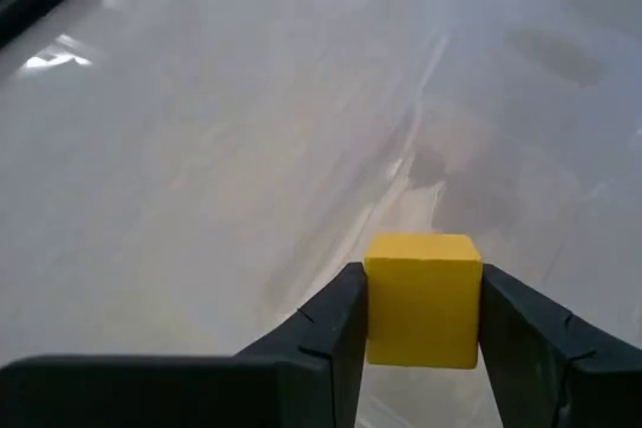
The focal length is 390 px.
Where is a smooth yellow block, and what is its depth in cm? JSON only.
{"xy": [423, 268], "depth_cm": 9.7}
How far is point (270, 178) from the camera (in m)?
0.225
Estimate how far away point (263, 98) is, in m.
0.247
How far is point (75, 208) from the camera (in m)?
0.212
